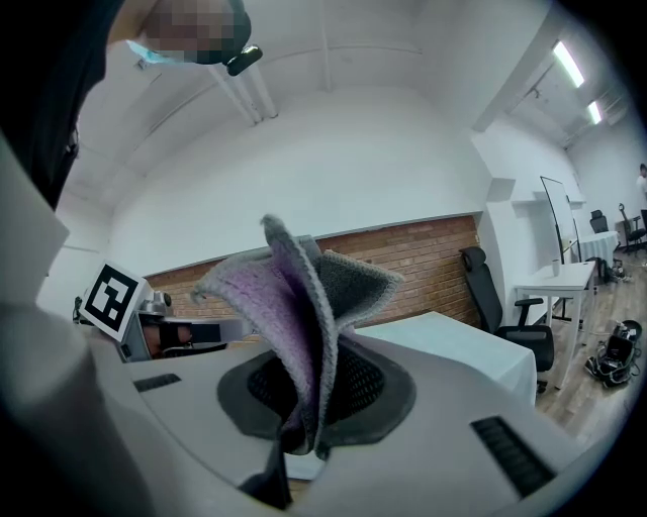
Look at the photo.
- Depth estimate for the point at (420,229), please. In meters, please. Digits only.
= 1.070
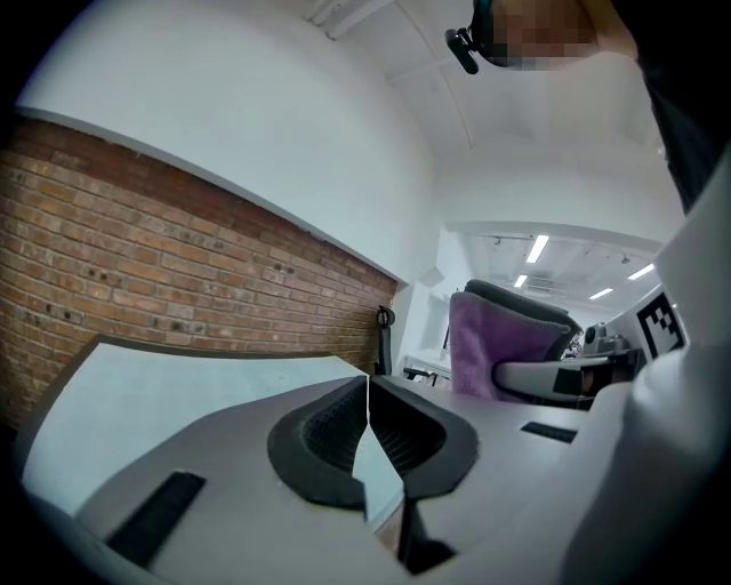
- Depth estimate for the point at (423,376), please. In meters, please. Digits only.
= 1.456
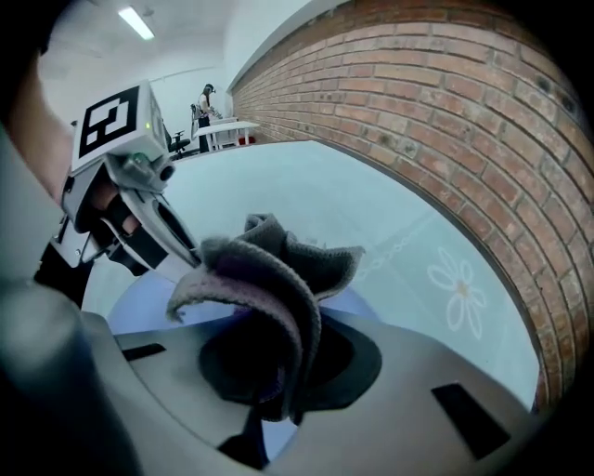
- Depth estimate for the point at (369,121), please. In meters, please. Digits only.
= 0.395
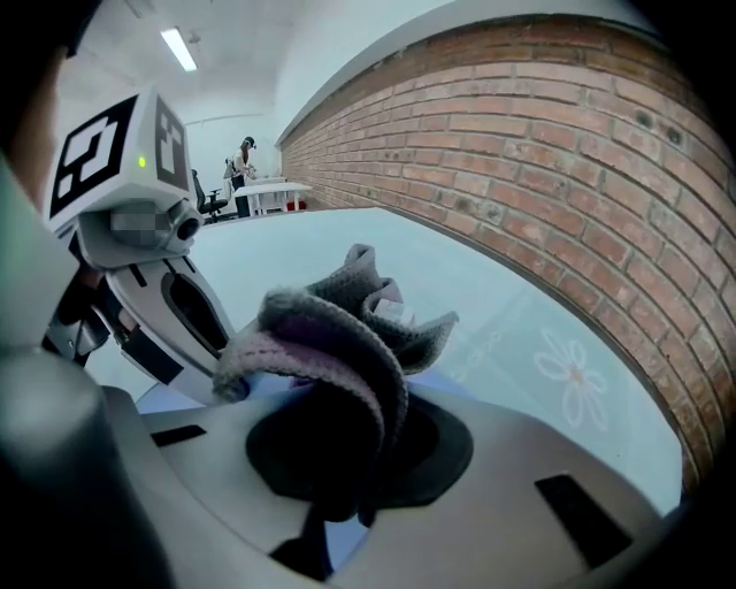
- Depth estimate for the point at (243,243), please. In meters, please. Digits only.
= 0.312
